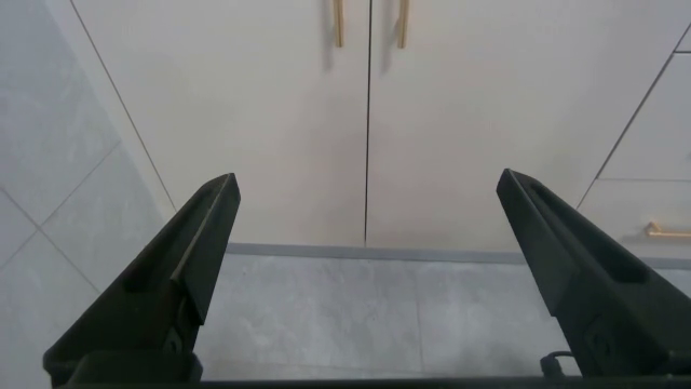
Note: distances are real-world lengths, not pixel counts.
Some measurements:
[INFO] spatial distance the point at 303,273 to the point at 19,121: 65 centimeters
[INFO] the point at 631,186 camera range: 67 centimeters
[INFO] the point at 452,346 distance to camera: 80 centimeters
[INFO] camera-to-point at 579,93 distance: 53 centimeters
